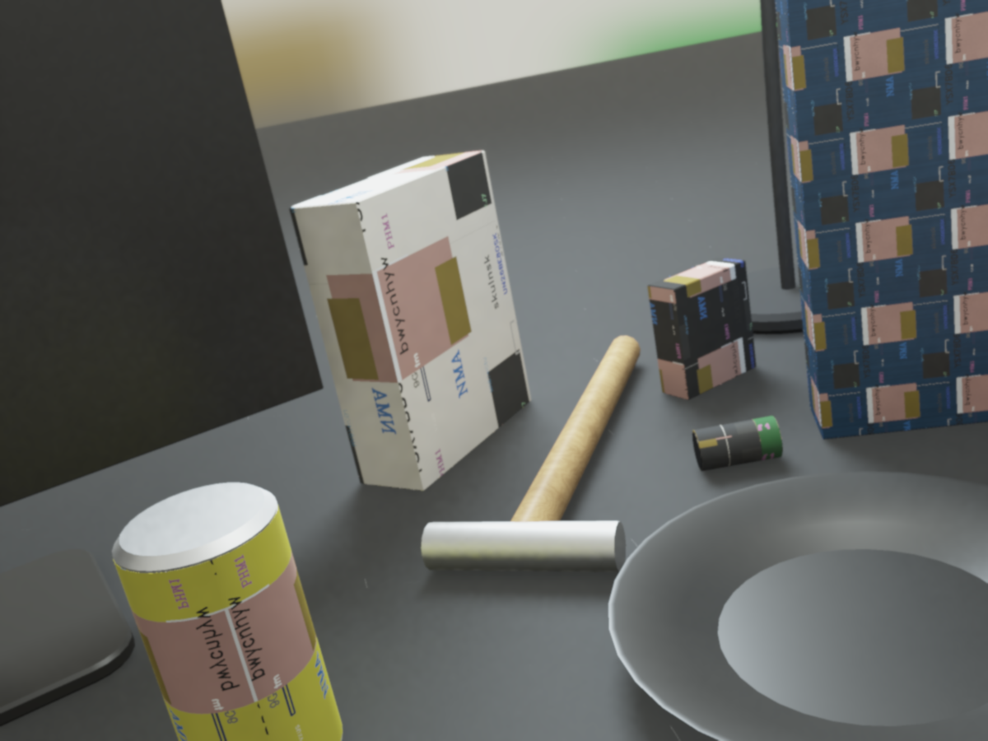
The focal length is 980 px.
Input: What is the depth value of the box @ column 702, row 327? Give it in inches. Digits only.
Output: 28.1
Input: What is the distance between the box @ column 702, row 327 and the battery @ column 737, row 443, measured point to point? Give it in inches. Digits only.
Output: 5.5
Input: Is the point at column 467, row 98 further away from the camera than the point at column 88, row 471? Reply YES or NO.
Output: YES
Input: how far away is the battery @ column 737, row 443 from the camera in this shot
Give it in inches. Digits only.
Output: 23.5
